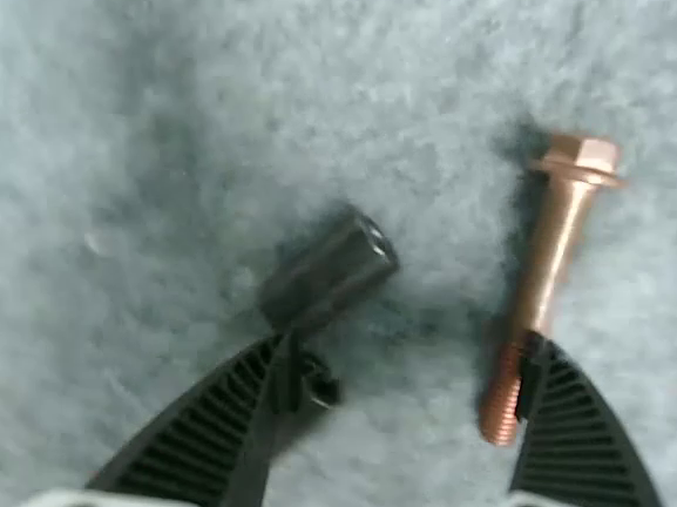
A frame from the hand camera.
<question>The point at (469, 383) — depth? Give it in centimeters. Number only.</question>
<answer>13.5</answer>
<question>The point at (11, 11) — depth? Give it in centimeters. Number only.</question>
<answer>16.4</answer>
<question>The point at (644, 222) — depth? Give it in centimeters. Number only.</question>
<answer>12.1</answer>
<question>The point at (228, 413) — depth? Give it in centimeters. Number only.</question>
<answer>9.3</answer>
